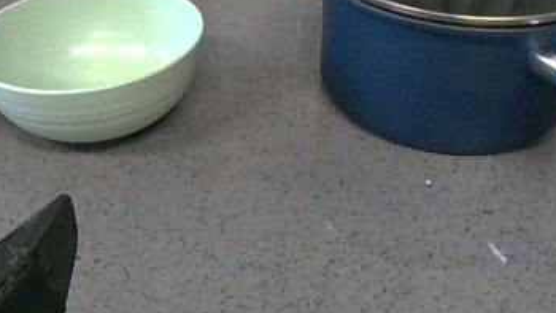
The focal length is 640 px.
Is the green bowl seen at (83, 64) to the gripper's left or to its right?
Left, judging by the image.

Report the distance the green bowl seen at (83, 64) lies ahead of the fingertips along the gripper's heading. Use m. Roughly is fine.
About 0.29 metres, forward only.

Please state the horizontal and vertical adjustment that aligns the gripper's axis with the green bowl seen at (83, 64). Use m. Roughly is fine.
It's 0.13 metres left and 0.14 metres down.

